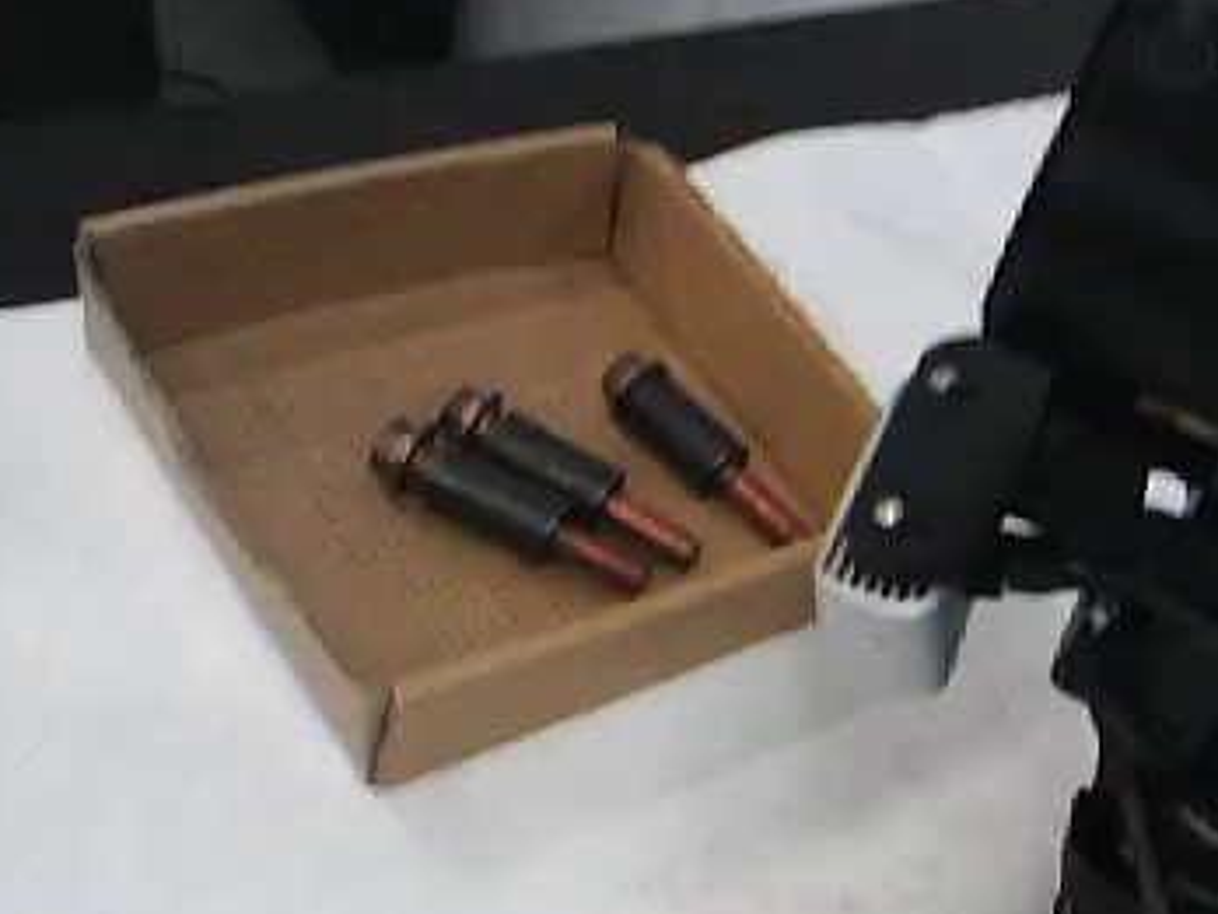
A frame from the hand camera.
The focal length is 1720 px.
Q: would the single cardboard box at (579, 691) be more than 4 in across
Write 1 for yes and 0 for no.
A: 1
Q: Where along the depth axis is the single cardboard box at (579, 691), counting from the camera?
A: 40.6 cm.
